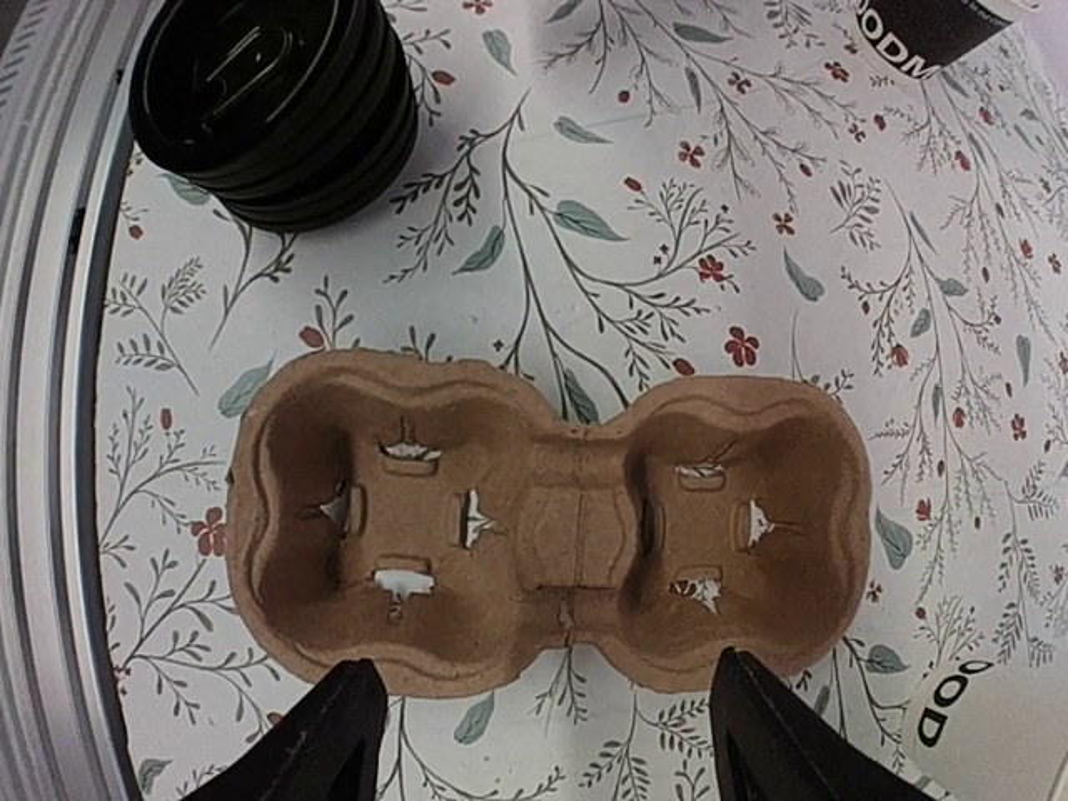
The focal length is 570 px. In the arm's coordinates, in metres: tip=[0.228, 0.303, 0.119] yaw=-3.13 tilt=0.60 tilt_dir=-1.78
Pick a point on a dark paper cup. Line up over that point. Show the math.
Dark paper cup: pixel (910, 37)
Where the gripper would land: (505, 598)
Error right in the picture: about 0.233 m
Error up in the picture: about 0.271 m
Picture right, in the arm's axes = (cos(yaw), sin(yaw)) = (cos(-3.13), sin(-3.13)) = (-1.000, -0.012)
Picture up, in the arm's axes = (-sin(yaw), cos(yaw)) = (0.012, -1.000)
Move = error right * picture right + error up * picture up = 0.233 * (-1.000, -0.012) + 0.271 * (0.012, -1.000) = (-0.230, -0.274) m
Target = tip + move = (0.228, 0.303) + (-0.230, -0.274) = (-0.002, 0.029) m
Length of the move = sqrt((-0.230)^2 + (-0.274)^2) = 0.358 m
Lined up before the move (within 0.02 m)? 0.358 >= 0.02, so no
